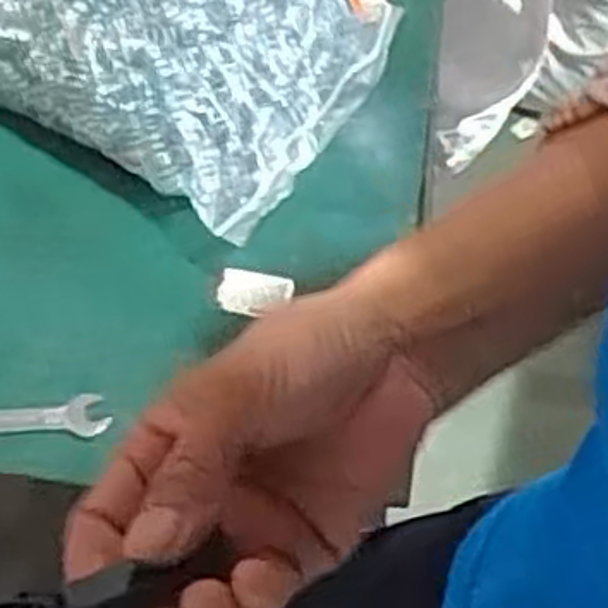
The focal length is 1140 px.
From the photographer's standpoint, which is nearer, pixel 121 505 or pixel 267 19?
pixel 121 505

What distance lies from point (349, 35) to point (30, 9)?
196mm

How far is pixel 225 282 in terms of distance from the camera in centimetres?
65.2

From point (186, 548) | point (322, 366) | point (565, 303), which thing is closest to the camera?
point (186, 548)

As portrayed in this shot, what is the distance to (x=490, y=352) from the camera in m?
0.372

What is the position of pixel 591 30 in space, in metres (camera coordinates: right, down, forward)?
(0.420, -0.400, 1.654)

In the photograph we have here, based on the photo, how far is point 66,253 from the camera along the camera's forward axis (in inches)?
25.63

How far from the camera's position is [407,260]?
0.370m

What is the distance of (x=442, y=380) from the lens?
0.365 metres

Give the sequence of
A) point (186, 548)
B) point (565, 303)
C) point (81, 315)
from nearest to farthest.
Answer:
1. point (186, 548)
2. point (565, 303)
3. point (81, 315)

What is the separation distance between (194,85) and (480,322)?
12.90 inches

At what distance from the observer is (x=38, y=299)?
24.91 inches

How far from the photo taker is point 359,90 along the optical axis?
0.680 m

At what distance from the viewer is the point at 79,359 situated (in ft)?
2.002

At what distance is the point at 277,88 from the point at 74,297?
0.175 m

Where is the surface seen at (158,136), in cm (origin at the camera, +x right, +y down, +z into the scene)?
(-8.1, -9.4, 63.4)

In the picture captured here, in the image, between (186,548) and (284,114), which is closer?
(186,548)

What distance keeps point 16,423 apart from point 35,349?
4.6 centimetres

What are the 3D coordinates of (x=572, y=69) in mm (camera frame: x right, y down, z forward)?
(387, -338, 1632)

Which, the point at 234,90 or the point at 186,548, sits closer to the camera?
the point at 186,548

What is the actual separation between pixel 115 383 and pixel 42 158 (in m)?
0.159

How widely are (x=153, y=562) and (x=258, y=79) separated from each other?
42.0 cm

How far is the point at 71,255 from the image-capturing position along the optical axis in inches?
25.64
